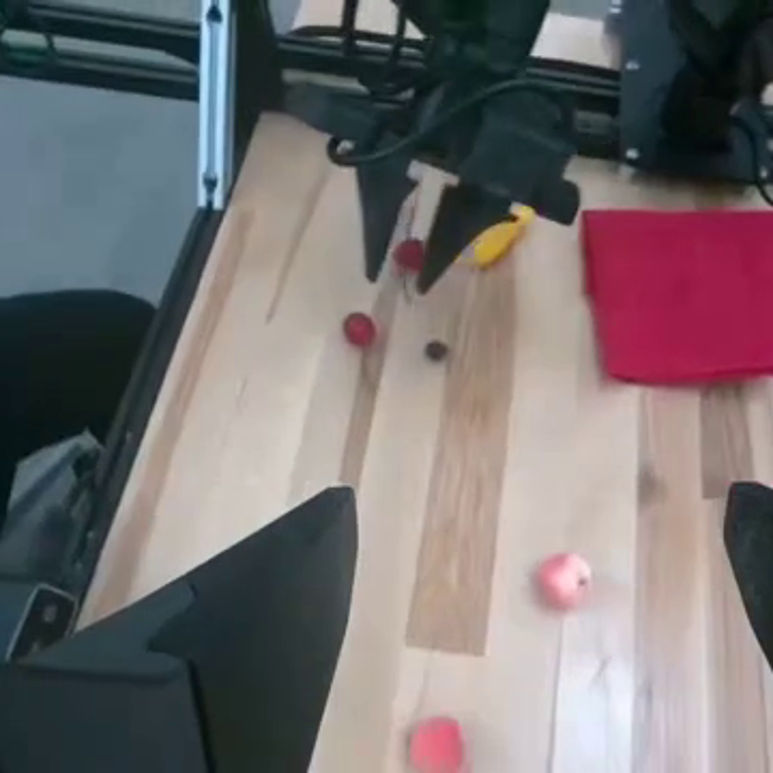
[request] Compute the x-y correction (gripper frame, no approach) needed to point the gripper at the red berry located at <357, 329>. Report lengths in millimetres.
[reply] 93 mm to the left, 73 mm down.
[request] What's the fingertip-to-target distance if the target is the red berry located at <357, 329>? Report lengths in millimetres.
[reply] 384 mm.
